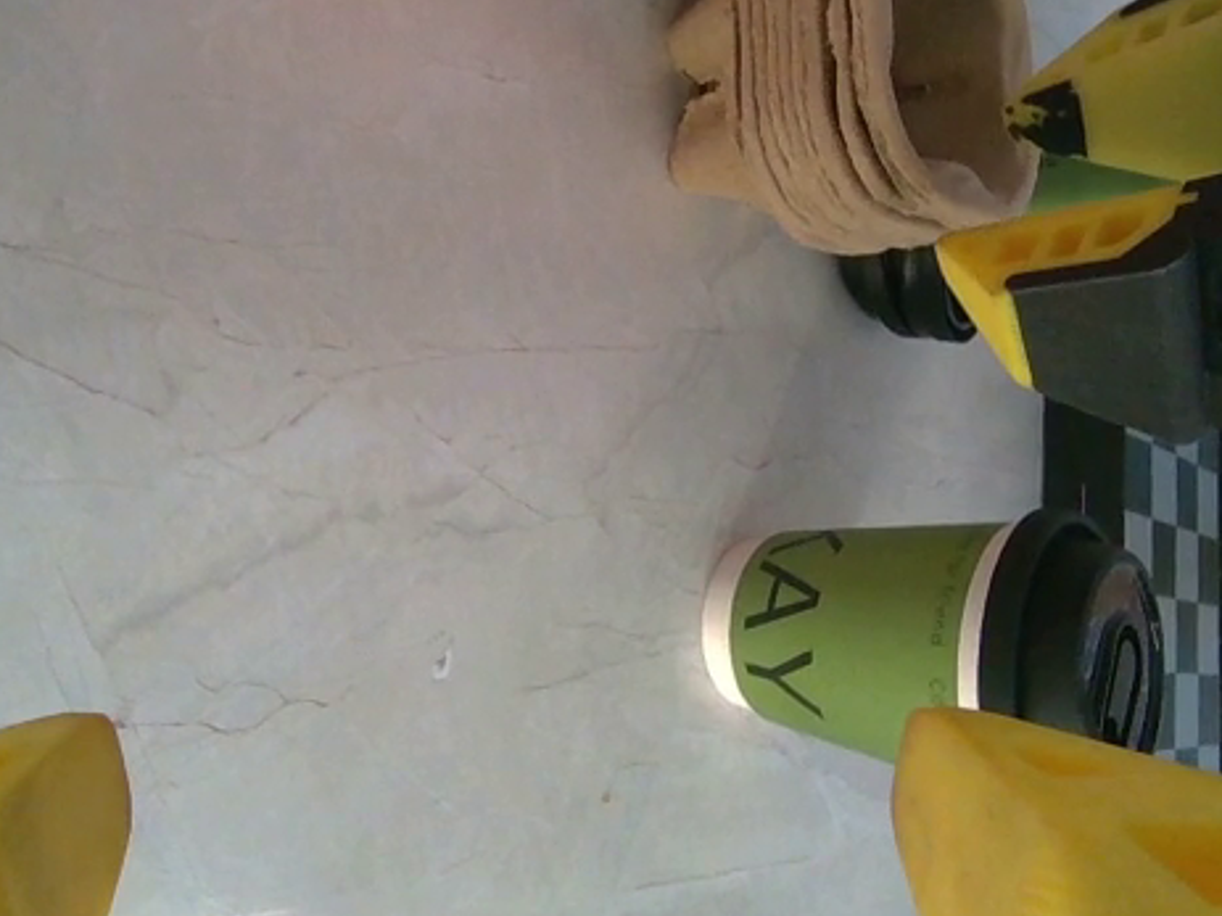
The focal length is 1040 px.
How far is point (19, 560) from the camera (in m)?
0.21
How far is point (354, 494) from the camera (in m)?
0.27
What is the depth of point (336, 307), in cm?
26.6
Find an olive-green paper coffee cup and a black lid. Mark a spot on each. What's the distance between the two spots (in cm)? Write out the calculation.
Olive-green paper coffee cup: at (835, 632), depth ≈ 31.1 cm
Black lid: at (1075, 648), depth ≈ 26.7 cm
Offset across the image ≈ 4.9 cm
Depth offset = 31.1 - 26.7 = 4.4 cm
Total distance = sqrt(offset across the image^2 + depth offset^2) = sqrt(4.9^2 + 4.4^2) = 6.6 cm
